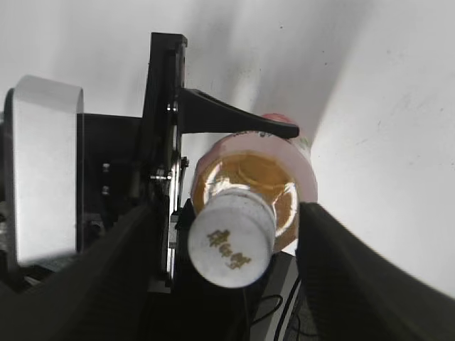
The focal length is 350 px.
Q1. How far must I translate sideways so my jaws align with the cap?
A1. Close to 0.002 meters to the right.

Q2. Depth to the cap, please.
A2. The depth is 0.111 meters.

